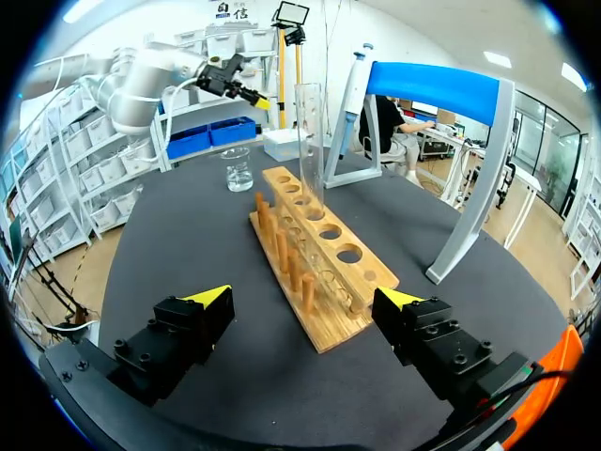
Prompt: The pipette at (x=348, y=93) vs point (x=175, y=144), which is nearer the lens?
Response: the pipette at (x=348, y=93)

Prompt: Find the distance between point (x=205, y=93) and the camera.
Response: about 1.24 m

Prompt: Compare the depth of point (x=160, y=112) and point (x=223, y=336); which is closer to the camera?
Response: point (x=223, y=336)

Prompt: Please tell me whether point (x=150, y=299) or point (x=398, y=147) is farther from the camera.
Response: point (x=398, y=147)

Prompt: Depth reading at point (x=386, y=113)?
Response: about 1.41 m

